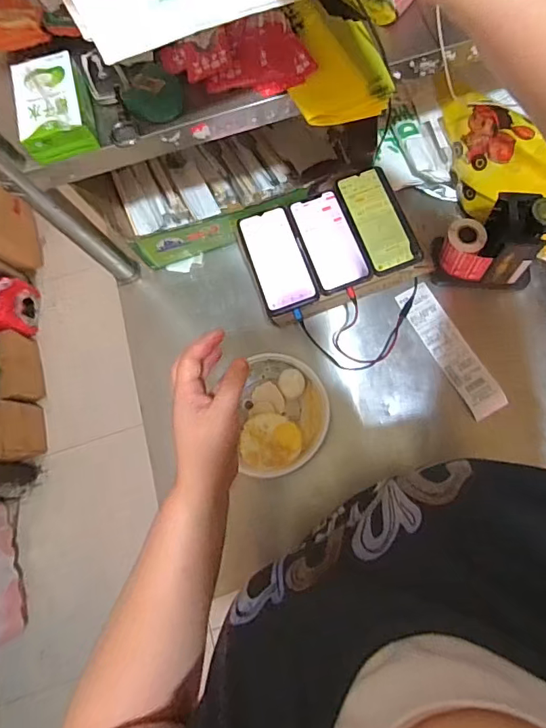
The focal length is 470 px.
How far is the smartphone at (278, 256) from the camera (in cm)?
68.8
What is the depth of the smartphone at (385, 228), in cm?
70.2
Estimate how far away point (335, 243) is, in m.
0.688
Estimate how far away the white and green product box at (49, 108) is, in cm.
50.9
